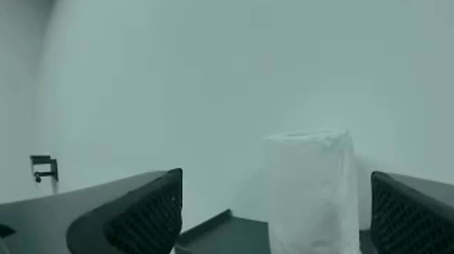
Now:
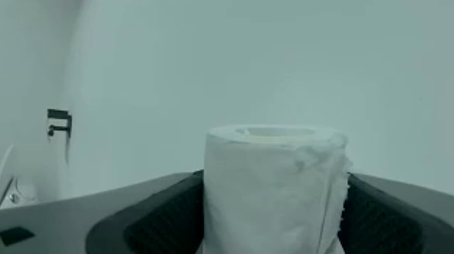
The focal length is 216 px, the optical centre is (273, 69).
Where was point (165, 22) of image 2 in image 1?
[154, 62]
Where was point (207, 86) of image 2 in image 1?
[206, 113]
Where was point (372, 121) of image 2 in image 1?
[329, 118]
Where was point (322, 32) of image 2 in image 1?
[289, 64]
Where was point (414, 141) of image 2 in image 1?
[357, 126]
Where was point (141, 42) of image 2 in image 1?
[130, 81]
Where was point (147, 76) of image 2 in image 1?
[143, 111]
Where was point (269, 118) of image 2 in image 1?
[260, 128]
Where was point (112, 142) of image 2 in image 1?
[113, 176]
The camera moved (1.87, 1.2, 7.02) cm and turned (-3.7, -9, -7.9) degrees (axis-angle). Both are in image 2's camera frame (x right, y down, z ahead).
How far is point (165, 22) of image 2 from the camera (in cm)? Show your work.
In image 1: (154, 62)
Lens distortion: too large to triangulate
Depth ≈ 31.2 cm
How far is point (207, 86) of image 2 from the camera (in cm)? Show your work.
In image 1: (206, 113)
Lens distortion: small
Corrected for the turn = (206, 113) rotated by (3.7, 9, 7.9) degrees = (238, 90)
Disparity in x = 238 − 207 = 31 px
Pixels from centre = 238 − 273 = -35 px
Depth = (focal length × move right − pixels from centre × move ahead) / disparity = (216 × 1.87 − (-35) × 7.02) / 31 = (403.92 − (-245.7)) / 31 = 649.62 / 31 = 21.0 cm
